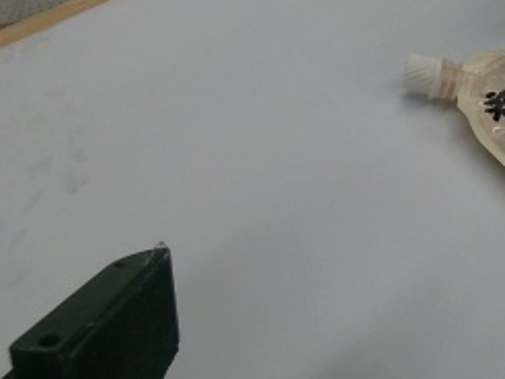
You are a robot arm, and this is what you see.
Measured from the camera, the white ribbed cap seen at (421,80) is 0.218 meters away.
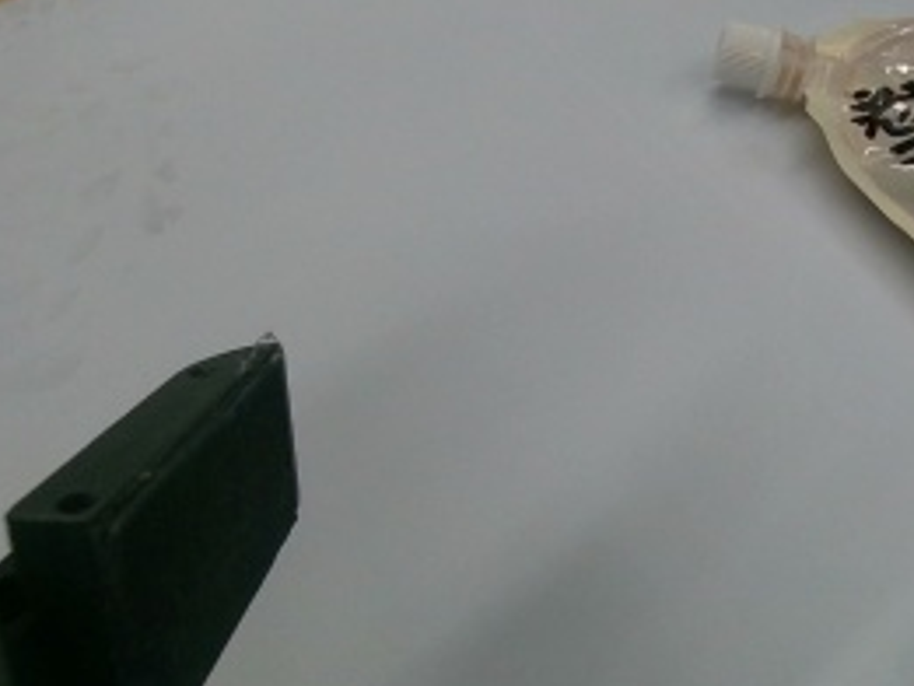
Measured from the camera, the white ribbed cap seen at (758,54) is 0.219 meters away.
